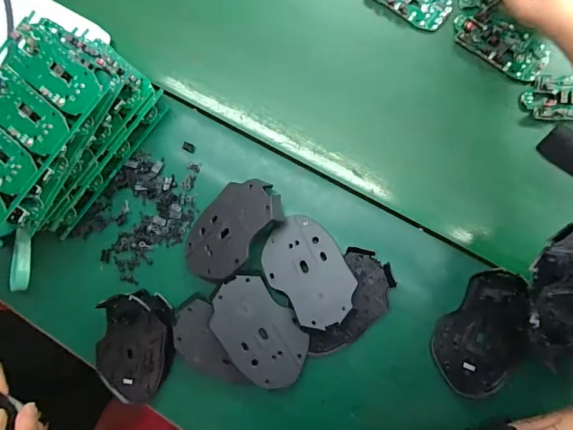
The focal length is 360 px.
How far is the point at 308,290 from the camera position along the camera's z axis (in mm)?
347

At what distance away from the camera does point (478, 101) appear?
0.381 m

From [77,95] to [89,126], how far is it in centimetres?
3.1

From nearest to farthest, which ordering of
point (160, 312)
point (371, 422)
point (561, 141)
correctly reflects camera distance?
point (561, 141), point (371, 422), point (160, 312)

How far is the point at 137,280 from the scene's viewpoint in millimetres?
391

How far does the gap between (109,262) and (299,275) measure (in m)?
0.213

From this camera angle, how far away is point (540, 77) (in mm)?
360

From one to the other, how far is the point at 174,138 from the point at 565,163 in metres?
0.372

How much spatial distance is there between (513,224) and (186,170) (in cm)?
34.2

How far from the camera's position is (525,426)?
28.3cm

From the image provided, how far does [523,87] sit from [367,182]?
18.2 centimetres

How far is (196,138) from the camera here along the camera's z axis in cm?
39.4

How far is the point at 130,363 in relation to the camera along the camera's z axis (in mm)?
377

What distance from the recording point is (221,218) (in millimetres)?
372

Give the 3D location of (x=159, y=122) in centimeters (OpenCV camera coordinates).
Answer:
(-14.1, -10.3, 40.0)

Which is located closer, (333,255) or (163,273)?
(333,255)

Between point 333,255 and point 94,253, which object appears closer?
point 333,255

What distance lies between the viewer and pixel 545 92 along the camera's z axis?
35.7cm

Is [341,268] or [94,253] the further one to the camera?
[94,253]

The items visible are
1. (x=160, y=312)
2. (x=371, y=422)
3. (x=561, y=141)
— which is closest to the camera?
(x=561, y=141)

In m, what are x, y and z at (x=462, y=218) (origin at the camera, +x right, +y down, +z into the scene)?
(0.188, 0.003, 0.383)

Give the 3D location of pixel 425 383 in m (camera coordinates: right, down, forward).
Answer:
(0.131, 0.158, 0.338)

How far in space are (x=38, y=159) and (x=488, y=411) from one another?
0.480m
